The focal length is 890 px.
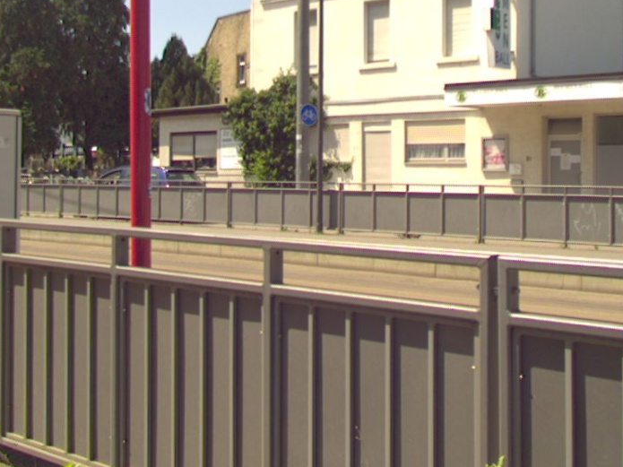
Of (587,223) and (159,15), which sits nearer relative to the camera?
(159,15)

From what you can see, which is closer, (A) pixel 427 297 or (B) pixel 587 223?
(A) pixel 427 297

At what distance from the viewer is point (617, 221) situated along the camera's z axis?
13284 millimetres

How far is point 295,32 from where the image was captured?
102 feet

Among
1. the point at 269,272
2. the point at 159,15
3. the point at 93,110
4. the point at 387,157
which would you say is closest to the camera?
the point at 159,15

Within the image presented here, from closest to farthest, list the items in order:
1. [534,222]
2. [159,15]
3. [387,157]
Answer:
[159,15] < [534,222] < [387,157]

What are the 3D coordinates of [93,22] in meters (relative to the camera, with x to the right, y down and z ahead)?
(-12.29, -11.50, 49.16)

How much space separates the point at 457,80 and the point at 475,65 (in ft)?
2.45

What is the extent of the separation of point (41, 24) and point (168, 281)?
38568mm

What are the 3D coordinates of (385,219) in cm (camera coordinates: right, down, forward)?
(129, -26, 1583)

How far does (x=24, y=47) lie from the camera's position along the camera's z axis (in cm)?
4661

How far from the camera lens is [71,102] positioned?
4912 centimetres

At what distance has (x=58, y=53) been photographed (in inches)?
1931

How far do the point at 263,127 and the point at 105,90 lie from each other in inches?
820

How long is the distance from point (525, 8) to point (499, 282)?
16.2 m

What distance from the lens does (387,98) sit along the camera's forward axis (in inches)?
1129

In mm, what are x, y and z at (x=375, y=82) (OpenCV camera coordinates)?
(2088, -4813, 28931)

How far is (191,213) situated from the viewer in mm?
18911

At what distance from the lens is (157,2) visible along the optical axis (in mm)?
3308

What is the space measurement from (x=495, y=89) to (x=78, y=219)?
2181cm

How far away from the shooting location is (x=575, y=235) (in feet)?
45.0

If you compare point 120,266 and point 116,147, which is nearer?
point 120,266

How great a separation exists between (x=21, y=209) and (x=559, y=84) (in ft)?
67.5
